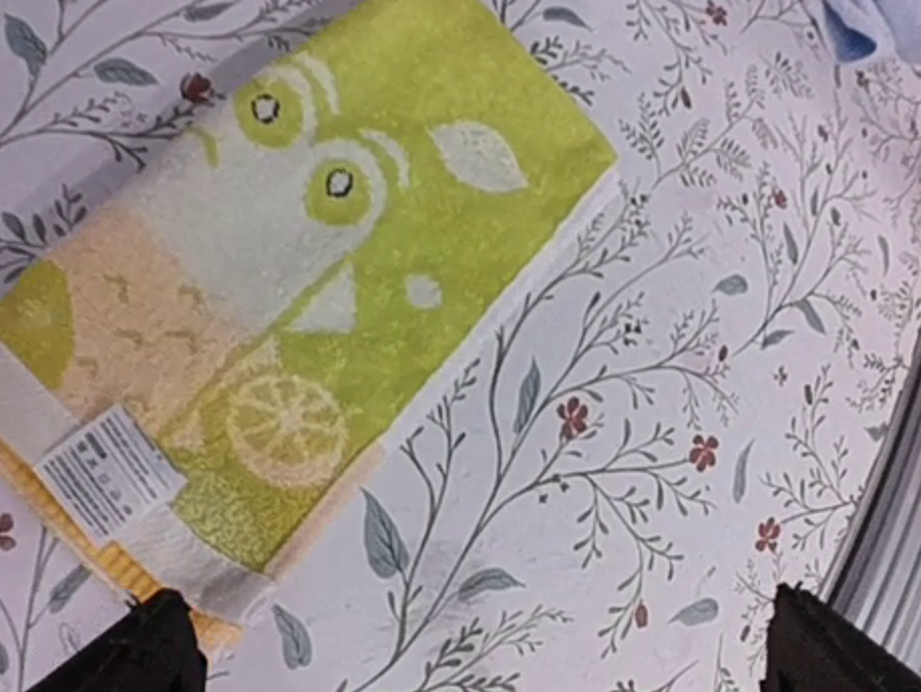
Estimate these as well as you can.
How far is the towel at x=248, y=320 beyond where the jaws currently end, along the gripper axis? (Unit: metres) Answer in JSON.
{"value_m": 0.114}
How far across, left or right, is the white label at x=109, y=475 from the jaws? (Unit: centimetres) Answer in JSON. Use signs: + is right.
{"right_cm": -10.4}
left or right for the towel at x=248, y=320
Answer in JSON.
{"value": "left"}
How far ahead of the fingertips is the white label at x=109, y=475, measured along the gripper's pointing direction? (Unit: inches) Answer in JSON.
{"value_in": 2.6}
